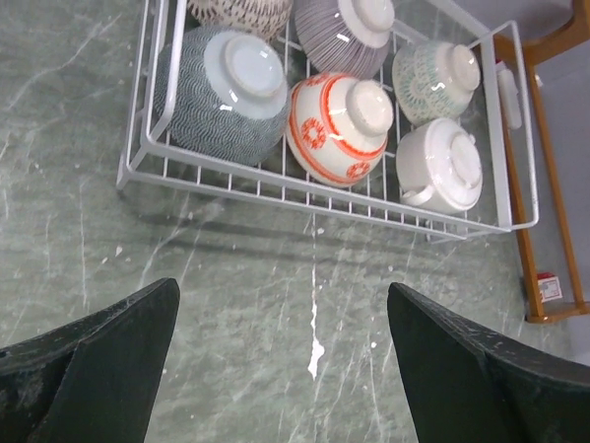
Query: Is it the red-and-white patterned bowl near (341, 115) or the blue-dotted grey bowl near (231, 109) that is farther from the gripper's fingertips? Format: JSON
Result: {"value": "red-and-white patterned bowl"}
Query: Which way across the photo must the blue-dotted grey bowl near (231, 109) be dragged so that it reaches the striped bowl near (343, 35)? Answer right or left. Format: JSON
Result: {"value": "right"}
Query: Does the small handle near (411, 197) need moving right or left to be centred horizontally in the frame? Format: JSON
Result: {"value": "left"}
